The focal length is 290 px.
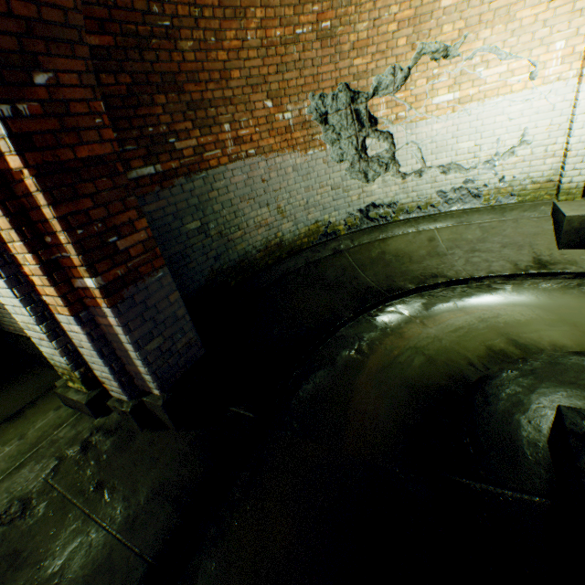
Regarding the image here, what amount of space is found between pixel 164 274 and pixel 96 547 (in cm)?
217

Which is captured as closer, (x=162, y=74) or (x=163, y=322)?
(x=163, y=322)

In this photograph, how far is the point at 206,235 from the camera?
4.00 m

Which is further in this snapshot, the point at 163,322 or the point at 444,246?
the point at 444,246

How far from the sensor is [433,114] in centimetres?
466

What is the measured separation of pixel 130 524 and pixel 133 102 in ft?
12.6

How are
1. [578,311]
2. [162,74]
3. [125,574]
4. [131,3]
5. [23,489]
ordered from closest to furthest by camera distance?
[125,574] < [23,489] < [131,3] < [162,74] < [578,311]

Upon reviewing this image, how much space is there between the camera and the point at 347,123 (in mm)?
4691

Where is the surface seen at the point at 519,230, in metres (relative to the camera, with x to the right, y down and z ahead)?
(3.75, -1.02, 4.83)

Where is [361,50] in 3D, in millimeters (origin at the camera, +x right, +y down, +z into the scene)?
(991, -3471, 4199)

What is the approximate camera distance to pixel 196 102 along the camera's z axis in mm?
3531

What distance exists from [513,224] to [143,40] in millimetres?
5723

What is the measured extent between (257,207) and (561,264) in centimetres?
445

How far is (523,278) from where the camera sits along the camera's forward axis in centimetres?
420

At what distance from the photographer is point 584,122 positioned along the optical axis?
4.06 metres

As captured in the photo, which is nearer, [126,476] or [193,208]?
[126,476]

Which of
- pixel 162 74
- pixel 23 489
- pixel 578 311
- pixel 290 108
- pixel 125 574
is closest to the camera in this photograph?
pixel 125 574

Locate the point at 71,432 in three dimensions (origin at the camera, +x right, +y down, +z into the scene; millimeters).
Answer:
(-2126, 1351, 2816)

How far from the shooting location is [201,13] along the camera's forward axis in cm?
311

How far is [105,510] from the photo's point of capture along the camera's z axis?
2361 millimetres

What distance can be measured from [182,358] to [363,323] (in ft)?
7.97

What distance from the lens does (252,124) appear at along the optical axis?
4.11m

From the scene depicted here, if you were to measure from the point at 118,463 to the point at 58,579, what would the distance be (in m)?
0.76
